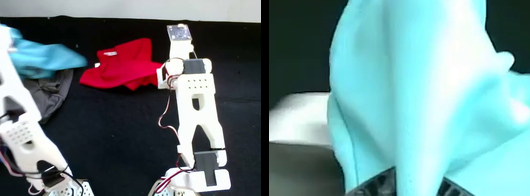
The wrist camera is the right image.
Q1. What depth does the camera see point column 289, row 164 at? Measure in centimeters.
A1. 28.3 cm

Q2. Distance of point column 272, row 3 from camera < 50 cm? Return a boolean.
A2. True

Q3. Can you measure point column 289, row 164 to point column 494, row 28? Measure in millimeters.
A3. 177 mm

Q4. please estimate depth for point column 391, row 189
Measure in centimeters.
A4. 12.7 cm

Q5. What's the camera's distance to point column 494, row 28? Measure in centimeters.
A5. 32.9 cm

